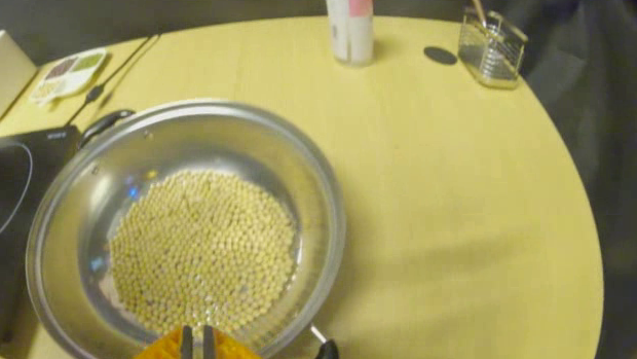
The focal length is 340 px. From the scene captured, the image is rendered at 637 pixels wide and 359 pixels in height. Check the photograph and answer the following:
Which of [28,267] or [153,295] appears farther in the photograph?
[153,295]

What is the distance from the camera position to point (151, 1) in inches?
18.97

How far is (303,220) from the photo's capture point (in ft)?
0.883

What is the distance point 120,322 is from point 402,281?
0.242 metres

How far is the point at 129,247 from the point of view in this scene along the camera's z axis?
259mm

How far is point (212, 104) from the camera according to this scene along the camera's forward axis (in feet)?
0.926

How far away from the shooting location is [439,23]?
1.835 feet

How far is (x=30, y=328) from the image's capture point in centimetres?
20.0

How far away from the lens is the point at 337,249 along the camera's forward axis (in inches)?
8.43

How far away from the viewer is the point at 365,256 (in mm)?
284

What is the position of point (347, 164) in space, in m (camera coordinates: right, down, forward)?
(0.032, -0.018, 0.350)

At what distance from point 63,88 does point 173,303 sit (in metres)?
0.489

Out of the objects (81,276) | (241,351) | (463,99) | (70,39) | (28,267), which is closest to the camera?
(241,351)

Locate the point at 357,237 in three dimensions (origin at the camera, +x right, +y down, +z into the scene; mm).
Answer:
(37, 57, 297)

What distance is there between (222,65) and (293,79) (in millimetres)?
125

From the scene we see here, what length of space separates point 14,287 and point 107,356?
0.136 m

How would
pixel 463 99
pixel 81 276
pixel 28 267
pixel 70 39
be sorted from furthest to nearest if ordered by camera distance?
1. pixel 70 39
2. pixel 463 99
3. pixel 81 276
4. pixel 28 267

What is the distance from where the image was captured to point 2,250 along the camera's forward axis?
19.6cm

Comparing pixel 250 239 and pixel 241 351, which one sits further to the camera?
pixel 250 239

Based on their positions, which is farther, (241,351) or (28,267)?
(28,267)

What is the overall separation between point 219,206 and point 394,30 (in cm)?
47.1

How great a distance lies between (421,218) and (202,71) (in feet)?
1.284

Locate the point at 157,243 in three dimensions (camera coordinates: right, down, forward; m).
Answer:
(-0.143, 0.066, 0.266)
